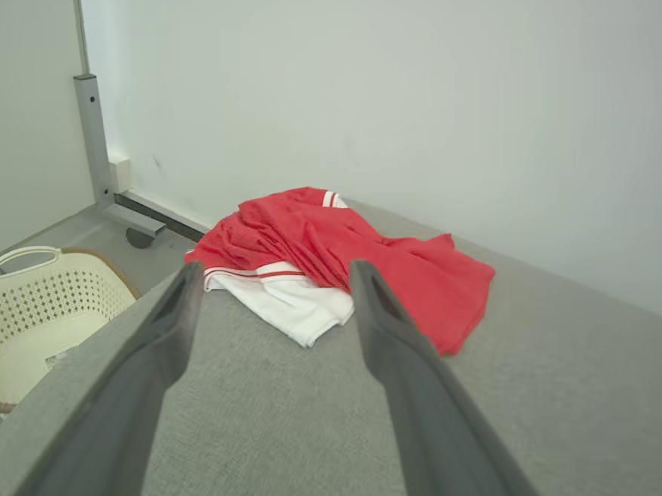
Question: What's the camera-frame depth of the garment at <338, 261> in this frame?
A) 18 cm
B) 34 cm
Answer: B

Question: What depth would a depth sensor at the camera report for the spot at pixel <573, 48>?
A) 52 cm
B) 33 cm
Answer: A

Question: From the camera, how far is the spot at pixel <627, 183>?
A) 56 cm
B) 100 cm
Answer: A

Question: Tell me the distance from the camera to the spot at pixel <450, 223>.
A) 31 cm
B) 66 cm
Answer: B

